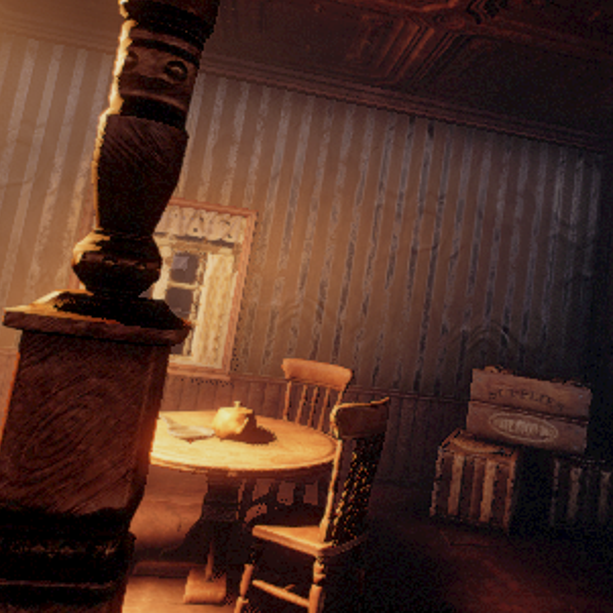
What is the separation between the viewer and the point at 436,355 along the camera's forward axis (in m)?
6.85

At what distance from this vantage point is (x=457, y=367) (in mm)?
6870

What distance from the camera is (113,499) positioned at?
1.62 m

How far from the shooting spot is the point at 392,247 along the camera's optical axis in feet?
22.2

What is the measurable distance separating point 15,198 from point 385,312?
369 centimetres

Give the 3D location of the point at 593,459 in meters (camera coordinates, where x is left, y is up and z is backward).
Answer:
(-2.58, -1.35, -5.78)

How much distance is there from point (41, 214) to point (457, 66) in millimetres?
4116

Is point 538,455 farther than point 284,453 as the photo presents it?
Yes

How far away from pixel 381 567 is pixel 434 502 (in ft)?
3.91

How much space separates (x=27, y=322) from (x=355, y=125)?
559 centimetres

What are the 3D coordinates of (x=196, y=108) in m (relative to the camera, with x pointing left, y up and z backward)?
(1.08, 2.00, -6.54)

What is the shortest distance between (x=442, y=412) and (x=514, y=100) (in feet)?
10.8

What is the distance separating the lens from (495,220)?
6834 millimetres

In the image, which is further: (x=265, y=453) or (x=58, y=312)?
(x=265, y=453)

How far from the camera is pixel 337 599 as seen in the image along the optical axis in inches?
165

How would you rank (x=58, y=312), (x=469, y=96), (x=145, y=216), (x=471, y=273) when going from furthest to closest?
(x=471, y=273), (x=469, y=96), (x=145, y=216), (x=58, y=312)

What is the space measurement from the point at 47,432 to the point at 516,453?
16.1ft

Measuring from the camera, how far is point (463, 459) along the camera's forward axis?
222 inches

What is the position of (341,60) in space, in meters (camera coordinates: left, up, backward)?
(-0.33, 2.35, -5.94)

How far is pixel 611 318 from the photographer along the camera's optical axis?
21.4 ft

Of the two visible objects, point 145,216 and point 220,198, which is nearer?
point 145,216

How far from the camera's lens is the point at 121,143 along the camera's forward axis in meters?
1.63

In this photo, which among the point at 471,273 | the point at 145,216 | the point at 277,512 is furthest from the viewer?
the point at 471,273
